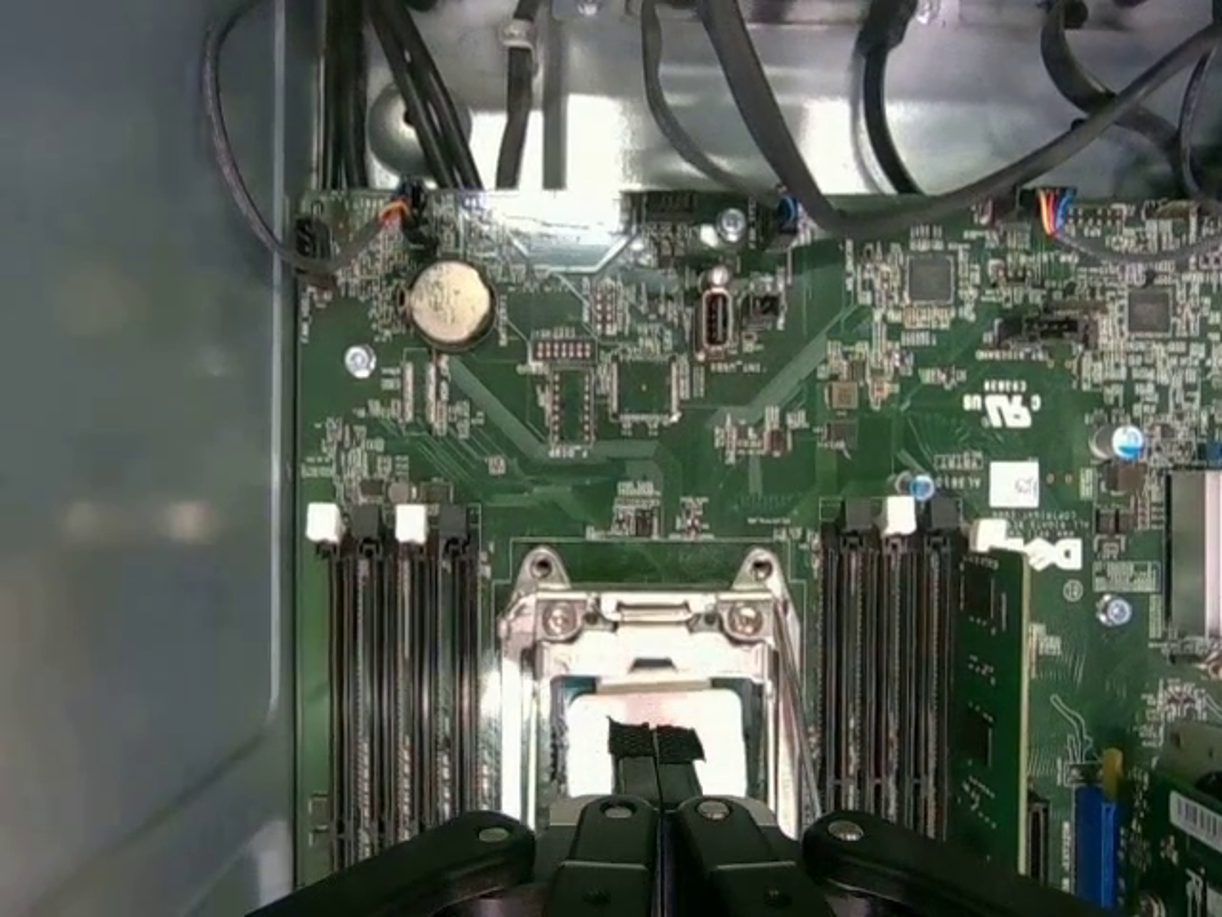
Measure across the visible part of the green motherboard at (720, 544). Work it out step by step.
Real size ~ 22.2 cm
Endpoints: (300, 528), (1206, 564)
Size in the image = sqrt((1206 - 300)**2 + (564 - 528)**2) = 907 px
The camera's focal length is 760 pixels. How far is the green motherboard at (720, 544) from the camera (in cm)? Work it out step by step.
Distance from the camera = focal length * real size / size in the image = 760 * 22.2 / 907 = 18.6 cm
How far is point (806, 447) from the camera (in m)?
0.196
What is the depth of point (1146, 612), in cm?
19.8
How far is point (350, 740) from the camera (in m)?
0.190
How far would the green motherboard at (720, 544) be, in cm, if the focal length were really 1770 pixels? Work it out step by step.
Distance from the camera = focal length * real size / size in the image = 1770 * 22.2 / 907 = 43.3 cm
